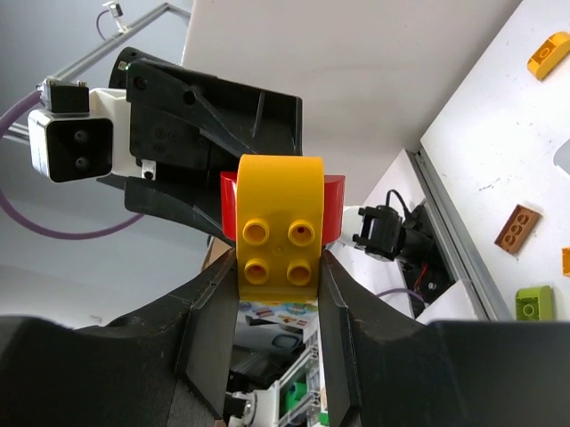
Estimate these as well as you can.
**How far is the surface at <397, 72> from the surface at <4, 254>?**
Approx. 113.2 inches

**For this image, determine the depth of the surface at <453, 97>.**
Approx. 28.5 inches

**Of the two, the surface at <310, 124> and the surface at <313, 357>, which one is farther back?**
The surface at <313, 357>

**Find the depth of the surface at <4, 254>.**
Approx. 95.5 inches

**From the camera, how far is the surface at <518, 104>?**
Approx. 21.5 inches

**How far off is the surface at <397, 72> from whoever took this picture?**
Approx. 28.5 inches

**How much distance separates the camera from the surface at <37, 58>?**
Approx. 77.9 inches

